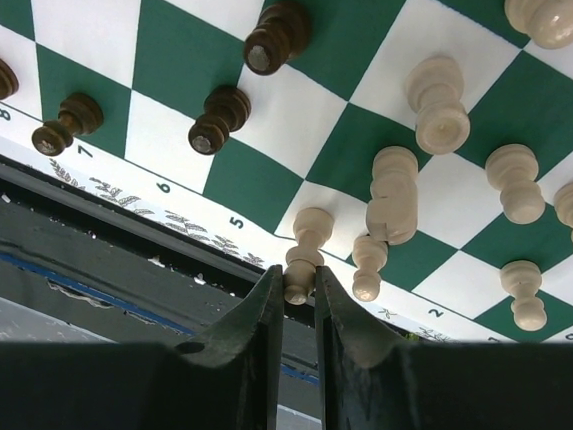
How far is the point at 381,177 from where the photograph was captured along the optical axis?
131 mm

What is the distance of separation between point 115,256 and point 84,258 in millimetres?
25

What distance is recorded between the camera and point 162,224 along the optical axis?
20.2 centimetres

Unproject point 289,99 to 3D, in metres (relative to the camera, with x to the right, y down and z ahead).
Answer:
(0.001, -0.040, 0.138)

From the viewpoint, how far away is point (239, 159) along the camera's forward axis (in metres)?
0.16

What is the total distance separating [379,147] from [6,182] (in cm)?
19.8

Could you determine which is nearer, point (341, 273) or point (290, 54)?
point (290, 54)

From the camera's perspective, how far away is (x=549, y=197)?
13.9cm

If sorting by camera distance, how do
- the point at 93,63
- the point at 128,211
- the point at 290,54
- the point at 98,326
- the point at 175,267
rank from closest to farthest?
the point at 290,54 → the point at 93,63 → the point at 128,211 → the point at 175,267 → the point at 98,326

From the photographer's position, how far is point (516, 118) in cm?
12.3

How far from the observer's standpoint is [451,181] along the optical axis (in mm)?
144

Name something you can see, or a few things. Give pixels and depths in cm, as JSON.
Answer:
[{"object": "cream pawn", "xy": [308, 234], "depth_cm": 16.0}, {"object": "board", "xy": [182, 66], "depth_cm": 13.9}]

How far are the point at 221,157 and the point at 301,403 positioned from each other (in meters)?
0.23

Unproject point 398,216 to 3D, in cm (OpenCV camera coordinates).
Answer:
(3.5, 0.0, 12.1)

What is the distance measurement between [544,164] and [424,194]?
0.136 ft

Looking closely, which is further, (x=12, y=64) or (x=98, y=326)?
(x=98, y=326)

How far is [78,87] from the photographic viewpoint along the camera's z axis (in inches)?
6.15

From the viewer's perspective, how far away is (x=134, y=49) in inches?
5.49
